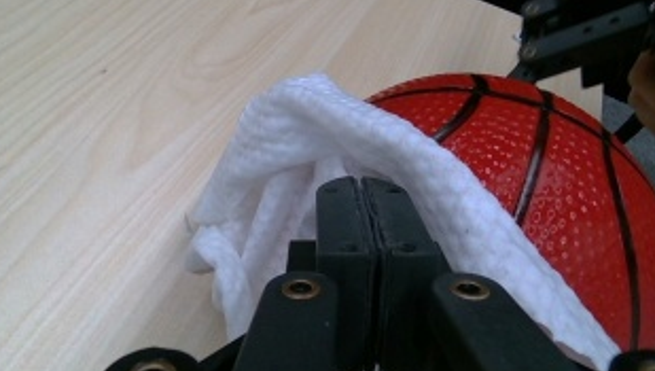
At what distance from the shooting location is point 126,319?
0.19 metres

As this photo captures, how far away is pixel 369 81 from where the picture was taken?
0.31m

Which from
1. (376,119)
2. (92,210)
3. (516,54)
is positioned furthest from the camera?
(516,54)

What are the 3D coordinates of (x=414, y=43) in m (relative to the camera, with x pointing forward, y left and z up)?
(0.347, -0.065, 0.106)

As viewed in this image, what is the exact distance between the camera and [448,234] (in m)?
0.10

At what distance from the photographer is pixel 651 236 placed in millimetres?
123

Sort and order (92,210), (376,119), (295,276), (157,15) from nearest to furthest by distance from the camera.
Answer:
(295,276), (376,119), (92,210), (157,15)

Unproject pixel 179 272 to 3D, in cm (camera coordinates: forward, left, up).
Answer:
(20.7, 6.7, -3.9)

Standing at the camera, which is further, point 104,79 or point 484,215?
point 104,79

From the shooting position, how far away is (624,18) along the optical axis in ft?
0.64

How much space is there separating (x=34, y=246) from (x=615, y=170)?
8.82 inches

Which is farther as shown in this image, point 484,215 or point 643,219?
point 643,219

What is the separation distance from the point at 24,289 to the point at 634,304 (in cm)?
21.6

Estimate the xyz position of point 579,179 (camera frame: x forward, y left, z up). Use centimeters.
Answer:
(11.9, -6.5, 0.2)

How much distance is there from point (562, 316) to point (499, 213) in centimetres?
2.3

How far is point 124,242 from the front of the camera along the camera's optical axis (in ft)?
0.69

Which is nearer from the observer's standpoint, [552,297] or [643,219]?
[552,297]

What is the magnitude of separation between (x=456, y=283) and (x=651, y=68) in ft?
0.64

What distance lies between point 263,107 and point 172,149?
132 mm

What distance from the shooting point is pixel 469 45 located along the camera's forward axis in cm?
35.9

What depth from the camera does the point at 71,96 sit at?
25.6cm

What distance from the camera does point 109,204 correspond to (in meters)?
0.22

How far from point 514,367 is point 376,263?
32 mm
